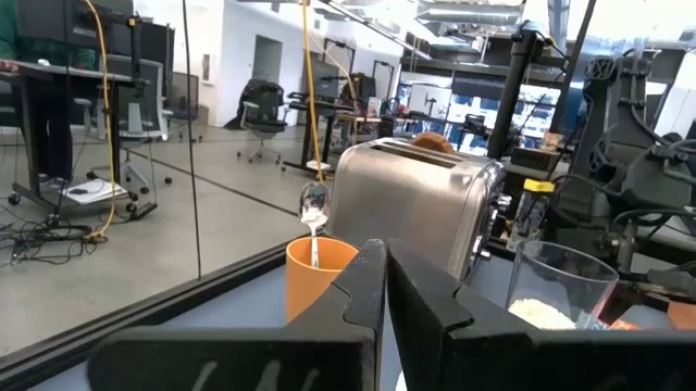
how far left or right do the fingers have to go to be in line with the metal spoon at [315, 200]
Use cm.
Maybe 5.1 cm left.

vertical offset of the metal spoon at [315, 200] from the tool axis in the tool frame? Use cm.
Move the gripper 8.2 cm down.

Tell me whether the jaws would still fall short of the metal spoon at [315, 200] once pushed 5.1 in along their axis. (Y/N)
Y

